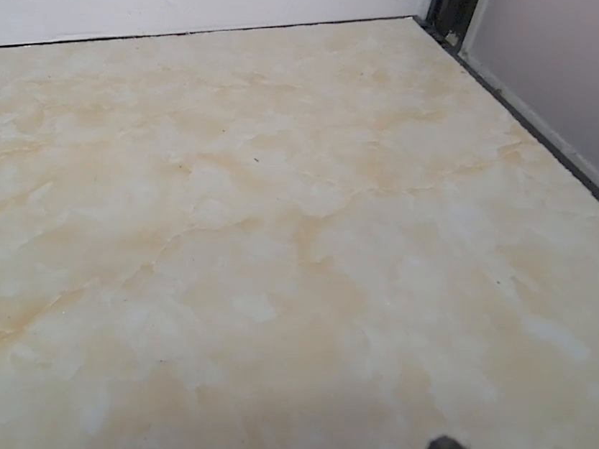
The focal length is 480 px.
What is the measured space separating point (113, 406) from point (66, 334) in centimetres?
4.0

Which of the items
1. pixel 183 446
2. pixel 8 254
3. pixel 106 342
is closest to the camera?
pixel 183 446

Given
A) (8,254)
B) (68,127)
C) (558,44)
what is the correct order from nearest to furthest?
(8,254) < (68,127) < (558,44)

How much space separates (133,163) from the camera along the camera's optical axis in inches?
11.24

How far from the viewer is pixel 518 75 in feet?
1.522

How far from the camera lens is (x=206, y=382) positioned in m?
0.201

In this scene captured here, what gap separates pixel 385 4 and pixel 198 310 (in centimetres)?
38.6

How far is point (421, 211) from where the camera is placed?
0.957ft

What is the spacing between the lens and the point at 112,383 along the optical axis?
0.193 m

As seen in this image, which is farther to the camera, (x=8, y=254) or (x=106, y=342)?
(x=8, y=254)

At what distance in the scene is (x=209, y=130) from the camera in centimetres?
31.8

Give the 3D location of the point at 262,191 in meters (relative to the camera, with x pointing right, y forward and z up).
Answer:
(-0.024, 0.284, 0.019)

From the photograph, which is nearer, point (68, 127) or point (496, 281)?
point (496, 281)

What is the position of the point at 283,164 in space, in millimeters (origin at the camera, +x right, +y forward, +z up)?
(-12, 303, 36)

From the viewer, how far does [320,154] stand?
1.034ft

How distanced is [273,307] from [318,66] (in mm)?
223

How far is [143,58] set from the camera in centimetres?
37.0

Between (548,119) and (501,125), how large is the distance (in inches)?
4.03

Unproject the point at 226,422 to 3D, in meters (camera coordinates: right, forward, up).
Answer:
(-0.030, 0.192, -0.072)

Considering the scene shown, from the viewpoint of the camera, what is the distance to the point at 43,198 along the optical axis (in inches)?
10.01

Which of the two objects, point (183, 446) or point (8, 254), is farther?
point (8, 254)

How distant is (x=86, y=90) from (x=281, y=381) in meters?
0.248

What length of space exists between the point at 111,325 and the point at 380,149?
7.78 inches
